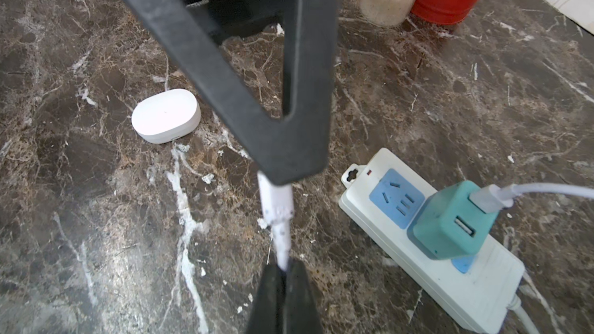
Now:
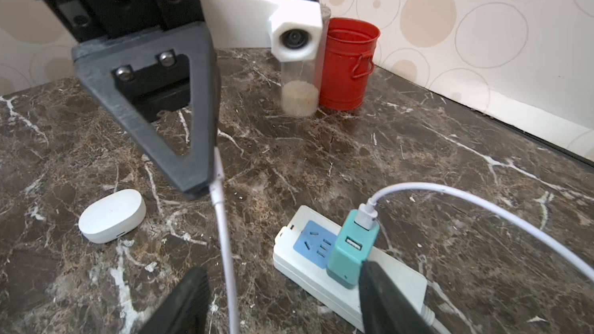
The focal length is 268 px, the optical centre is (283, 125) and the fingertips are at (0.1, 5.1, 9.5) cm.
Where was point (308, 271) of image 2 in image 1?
[382, 225]
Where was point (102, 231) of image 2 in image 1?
[158, 134]
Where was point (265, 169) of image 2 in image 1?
[334, 88]
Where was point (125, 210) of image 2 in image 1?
[181, 115]
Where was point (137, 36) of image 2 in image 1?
out of view
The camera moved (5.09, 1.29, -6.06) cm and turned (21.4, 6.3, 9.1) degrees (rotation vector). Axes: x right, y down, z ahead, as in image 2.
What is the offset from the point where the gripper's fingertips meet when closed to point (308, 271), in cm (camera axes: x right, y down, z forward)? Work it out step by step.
Same point in image 1: (382, 225)
Lens distortion: small
Corrected for the turn = (382, 225) rotated by (-21.4, -6.3, -9.1) degrees = (394, 336)
Disparity in x = 394 - 308 = 86 px
Pixels from centre = 394 - 283 = 111 px
Depth = (focal length × move right - pixels from centre × move ahead) / disparity = (268 × 5.09 - 111 × (-6.06)) / 86 = (1364.12 - (-672.66)) / 86 = 2036.78 / 86 = 23.7 cm
Right of the camera ≈ 2.2 cm
Down from the camera ≈ 12.1 cm
From the fingertips = (right, down, depth) - fingertips = (2.2, 12.1, 23.7) - (0.1, 5.1, 9.5) = (2.1, 7.0, 14.2) cm
Between the fingers? no
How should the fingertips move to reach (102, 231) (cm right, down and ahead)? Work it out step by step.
Same point in image 1: (158, 134)
Lens distortion: small, but non-square pixels can throw off triangulation
Depth by eye ≈ 26.3 cm
Right of the camera ≈ -17.8 cm
Down from the camera ≈ 9.8 cm
From the fingertips = (right, down, depth) - fingertips = (-17.8, 9.8, 26.3) - (0.1, 5.1, 9.5) = (-17.9, 4.7, 16.8) cm
Between the fingers? no
